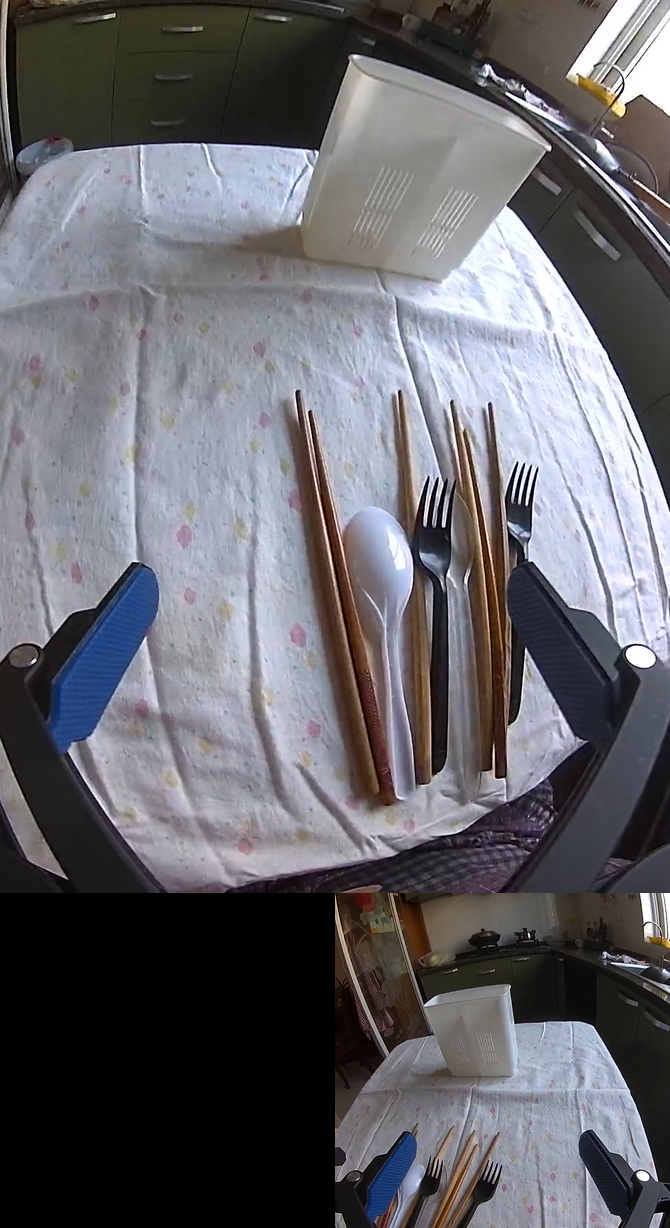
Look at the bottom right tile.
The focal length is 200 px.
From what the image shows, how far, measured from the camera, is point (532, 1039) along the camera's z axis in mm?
474

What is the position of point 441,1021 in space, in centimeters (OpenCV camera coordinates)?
(-10.2, -6.6, 32.2)

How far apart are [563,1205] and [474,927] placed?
8.014 ft

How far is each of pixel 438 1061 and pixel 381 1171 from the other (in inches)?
16.13

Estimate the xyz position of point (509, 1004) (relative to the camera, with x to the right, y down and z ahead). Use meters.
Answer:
(0.012, -0.088, 0.308)

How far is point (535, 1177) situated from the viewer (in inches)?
8.39

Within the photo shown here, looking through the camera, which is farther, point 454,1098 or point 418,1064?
point 418,1064

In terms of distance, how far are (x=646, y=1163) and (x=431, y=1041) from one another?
1.886ft

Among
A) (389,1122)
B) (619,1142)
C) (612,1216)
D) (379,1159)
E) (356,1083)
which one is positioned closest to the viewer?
(379,1159)

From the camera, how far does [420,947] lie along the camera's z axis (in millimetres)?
1810

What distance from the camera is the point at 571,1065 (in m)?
0.375

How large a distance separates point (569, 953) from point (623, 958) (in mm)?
440

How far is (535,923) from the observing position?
1.871 metres

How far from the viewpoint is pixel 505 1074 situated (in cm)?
37.5

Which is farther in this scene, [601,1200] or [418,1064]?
[418,1064]

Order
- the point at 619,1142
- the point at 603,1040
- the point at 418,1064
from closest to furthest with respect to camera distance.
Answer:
the point at 619,1142 → the point at 418,1064 → the point at 603,1040

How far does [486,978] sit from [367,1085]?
5.176 ft

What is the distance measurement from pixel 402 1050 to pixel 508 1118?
0.422 meters

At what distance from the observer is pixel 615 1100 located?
285mm

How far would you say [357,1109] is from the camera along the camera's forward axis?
1.197 feet

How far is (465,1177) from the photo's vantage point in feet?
0.736

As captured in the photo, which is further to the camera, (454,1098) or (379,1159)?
(454,1098)

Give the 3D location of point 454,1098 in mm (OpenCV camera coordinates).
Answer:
(-86, 67, 346)
